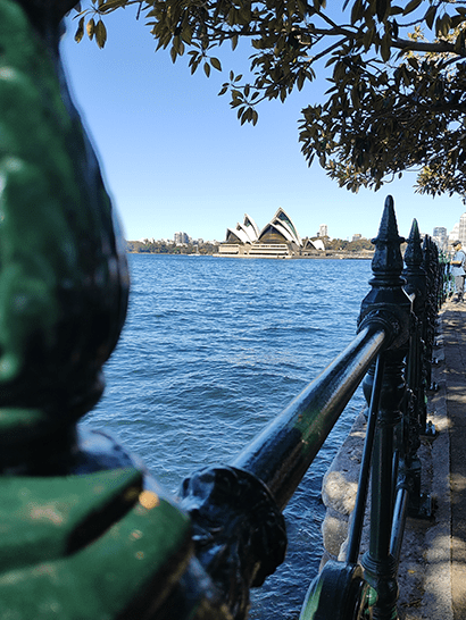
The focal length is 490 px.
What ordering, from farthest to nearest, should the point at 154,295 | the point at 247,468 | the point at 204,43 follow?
the point at 154,295
the point at 204,43
the point at 247,468

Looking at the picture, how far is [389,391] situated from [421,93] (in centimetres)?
397

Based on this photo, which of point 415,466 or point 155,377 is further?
point 155,377

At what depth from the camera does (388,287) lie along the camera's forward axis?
154 cm

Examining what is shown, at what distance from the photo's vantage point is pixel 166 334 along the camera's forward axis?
2507cm

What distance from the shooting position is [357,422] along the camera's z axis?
549 centimetres

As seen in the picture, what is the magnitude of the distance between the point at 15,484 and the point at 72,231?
0.41 ft

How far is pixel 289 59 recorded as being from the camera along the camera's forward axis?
3.67 meters

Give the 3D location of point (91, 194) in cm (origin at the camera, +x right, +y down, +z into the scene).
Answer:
(-8, -6, 26)

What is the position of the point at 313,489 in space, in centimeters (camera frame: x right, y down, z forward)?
(133, 298, 815)

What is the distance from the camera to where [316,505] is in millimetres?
7605

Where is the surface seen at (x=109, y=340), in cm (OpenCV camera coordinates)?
(-7, 2, 28)

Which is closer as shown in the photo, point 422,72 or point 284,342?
point 422,72

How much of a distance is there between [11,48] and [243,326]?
1085 inches

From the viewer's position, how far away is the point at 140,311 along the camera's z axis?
34.3 meters

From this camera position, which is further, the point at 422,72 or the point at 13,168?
the point at 422,72

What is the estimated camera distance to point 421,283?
3.06 m

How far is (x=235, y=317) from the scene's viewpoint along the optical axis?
3185 centimetres

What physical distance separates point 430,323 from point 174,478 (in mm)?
6110

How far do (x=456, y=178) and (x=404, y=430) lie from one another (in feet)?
27.5

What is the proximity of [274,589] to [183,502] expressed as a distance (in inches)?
248

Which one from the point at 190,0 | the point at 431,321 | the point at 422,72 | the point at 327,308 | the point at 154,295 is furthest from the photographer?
the point at 154,295

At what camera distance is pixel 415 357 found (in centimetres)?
291
